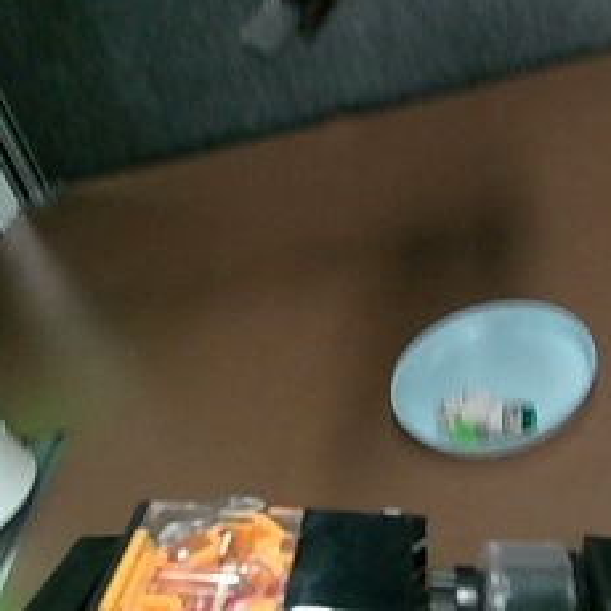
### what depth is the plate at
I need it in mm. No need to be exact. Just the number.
905

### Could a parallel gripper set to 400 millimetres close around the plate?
Yes.

